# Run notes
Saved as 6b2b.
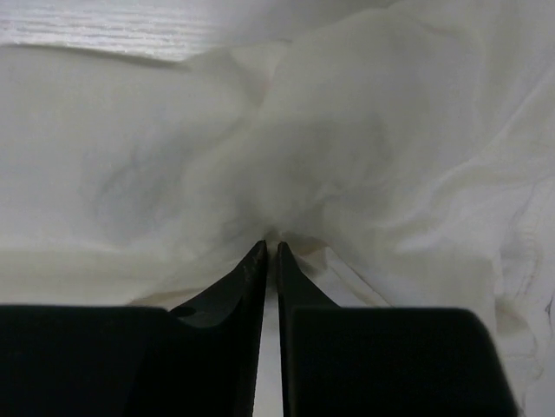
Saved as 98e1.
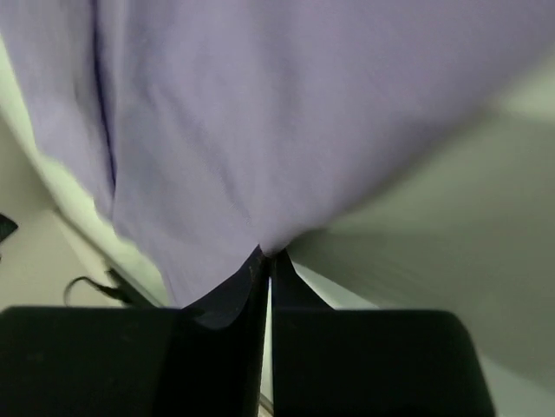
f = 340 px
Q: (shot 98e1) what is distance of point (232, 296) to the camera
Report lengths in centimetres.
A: approximately 8.8cm
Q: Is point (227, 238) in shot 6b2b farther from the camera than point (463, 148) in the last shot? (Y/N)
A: Y
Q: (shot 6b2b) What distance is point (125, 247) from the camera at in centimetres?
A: approximately 14.9cm
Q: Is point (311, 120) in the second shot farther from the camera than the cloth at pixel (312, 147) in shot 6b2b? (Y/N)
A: N
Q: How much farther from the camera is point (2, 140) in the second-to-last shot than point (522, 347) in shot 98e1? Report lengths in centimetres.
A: 3.6cm
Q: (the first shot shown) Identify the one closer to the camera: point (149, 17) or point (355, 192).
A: point (149, 17)
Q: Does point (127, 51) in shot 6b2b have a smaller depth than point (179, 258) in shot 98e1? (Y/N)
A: Y
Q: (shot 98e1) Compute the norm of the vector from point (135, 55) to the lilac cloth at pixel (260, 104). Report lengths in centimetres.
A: approximately 7.4cm
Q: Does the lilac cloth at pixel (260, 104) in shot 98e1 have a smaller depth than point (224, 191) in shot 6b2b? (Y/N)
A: Y
